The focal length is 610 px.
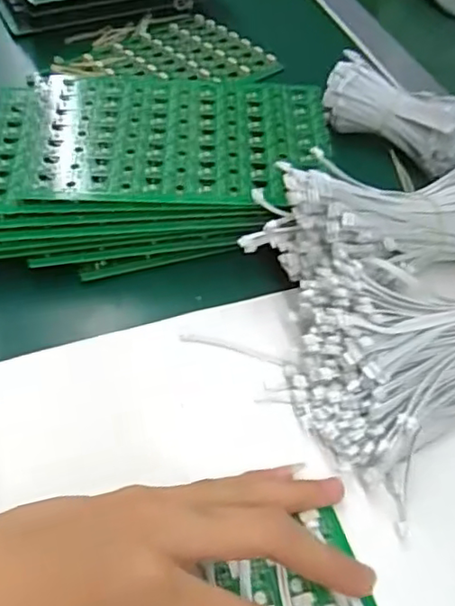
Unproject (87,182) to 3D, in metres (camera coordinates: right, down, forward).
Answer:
(-0.081, -0.070, 0.349)

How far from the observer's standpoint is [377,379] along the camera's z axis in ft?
0.911

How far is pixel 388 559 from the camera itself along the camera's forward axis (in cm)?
26.7

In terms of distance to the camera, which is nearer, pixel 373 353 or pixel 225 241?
pixel 373 353

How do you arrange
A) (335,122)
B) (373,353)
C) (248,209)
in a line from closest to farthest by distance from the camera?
(373,353), (248,209), (335,122)

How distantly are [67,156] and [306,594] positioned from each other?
26.7cm

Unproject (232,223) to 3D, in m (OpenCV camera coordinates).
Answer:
(0.003, -0.046, 0.352)

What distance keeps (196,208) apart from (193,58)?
23.8cm

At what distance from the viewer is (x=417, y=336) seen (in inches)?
11.25

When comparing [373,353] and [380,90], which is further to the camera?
[380,90]

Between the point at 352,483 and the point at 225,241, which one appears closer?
the point at 352,483

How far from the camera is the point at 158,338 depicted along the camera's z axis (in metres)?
0.337

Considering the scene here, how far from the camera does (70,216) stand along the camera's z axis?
1.125 ft

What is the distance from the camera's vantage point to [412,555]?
26.9cm

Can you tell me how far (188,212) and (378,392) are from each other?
147mm

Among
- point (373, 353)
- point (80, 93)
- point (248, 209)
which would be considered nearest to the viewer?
point (373, 353)

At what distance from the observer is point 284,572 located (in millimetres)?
255

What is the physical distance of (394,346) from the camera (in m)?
0.282

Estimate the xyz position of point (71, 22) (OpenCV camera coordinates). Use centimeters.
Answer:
(-14.1, -25.3, 54.4)

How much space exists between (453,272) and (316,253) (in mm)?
99

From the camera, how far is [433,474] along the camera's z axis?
0.290 metres

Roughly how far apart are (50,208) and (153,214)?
0.189ft
